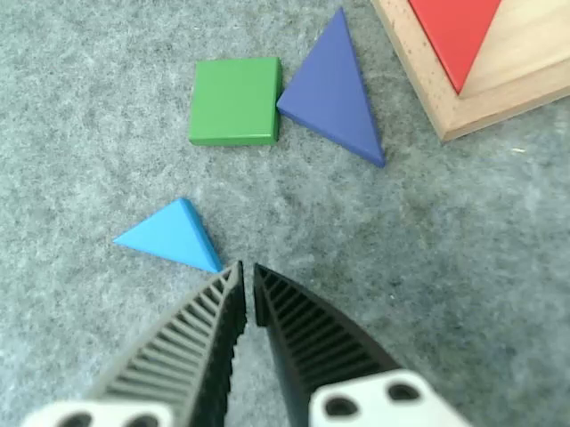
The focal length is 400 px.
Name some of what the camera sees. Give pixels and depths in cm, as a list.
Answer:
- green square (233,100): 16.1 cm
- light blue triangle (170,235): 15.0 cm

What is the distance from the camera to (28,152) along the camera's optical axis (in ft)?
0.583

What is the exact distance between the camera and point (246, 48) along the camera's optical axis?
0.174 m

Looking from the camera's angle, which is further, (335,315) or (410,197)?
(410,197)

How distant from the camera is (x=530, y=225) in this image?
13.5 cm

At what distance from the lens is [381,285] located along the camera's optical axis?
0.460 ft

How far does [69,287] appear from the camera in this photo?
0.162 m

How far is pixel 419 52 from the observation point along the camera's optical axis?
0.148 metres

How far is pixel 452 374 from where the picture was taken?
0.132 metres

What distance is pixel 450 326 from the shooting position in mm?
134

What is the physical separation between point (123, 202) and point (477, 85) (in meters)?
0.141

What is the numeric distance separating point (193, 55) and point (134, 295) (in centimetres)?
10.4

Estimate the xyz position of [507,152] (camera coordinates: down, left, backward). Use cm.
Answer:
(-1.9, -8.1, -14.2)

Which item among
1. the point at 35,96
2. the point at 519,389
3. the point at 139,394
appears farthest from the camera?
the point at 35,96

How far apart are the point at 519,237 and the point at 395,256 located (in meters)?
0.040

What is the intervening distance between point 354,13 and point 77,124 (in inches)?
5.00

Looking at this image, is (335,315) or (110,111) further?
(110,111)

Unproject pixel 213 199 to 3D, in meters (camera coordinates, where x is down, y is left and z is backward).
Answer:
(-0.003, 0.025, -0.160)
